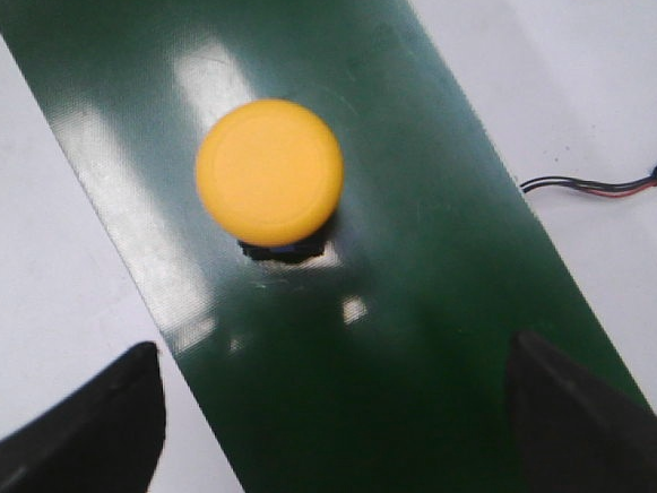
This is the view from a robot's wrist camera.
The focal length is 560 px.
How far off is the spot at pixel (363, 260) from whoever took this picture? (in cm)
21.6
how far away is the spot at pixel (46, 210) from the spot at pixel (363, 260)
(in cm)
17.1
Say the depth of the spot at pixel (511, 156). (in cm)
28.7
